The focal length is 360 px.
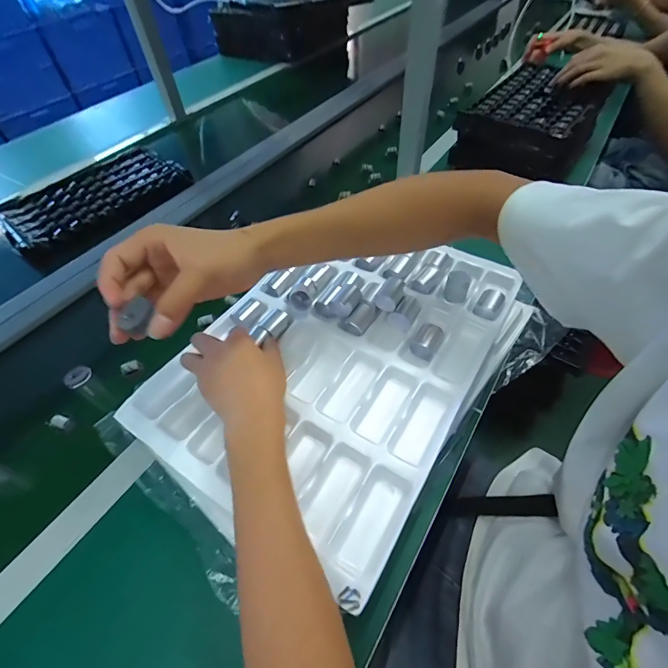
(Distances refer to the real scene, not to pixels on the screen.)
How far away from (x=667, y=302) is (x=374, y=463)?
259 mm

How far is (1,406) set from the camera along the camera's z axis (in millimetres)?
666

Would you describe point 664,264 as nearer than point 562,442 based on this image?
Yes

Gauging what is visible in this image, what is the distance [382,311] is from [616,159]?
0.883m

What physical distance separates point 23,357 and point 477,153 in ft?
3.131

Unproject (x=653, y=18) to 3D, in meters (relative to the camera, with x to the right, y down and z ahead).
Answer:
(0.983, -0.972, 1.115)

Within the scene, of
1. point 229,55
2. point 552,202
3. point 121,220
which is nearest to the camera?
point 552,202

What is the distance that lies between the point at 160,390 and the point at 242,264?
0.195m

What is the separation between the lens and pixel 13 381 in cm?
68.5

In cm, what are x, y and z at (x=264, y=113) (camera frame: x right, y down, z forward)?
(-30.7, -97.1, 159.9)

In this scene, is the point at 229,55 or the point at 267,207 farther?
the point at 229,55

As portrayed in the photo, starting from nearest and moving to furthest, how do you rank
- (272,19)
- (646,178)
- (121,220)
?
(121,220), (646,178), (272,19)

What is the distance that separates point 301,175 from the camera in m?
1.137

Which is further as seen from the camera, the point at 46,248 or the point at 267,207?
the point at 267,207

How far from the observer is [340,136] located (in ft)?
3.392

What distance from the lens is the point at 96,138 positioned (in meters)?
1.236

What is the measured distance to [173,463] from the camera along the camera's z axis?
357 mm

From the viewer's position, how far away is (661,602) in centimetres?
22.6

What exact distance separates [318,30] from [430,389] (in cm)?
136.6

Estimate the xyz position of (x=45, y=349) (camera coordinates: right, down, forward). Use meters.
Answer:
(-0.576, 0.030, 0.722)

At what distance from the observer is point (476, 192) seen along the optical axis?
1.169 feet

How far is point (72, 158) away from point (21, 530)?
45.60 inches

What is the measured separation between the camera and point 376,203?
358mm
